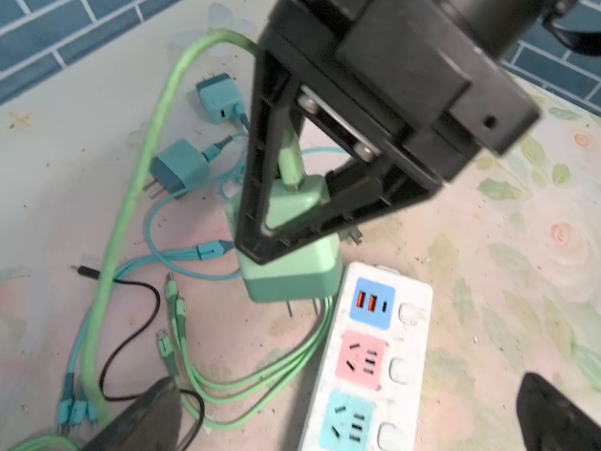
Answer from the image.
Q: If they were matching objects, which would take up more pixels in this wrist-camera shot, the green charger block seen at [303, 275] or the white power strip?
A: the green charger block
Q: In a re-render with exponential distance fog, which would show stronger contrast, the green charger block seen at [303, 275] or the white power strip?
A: the green charger block
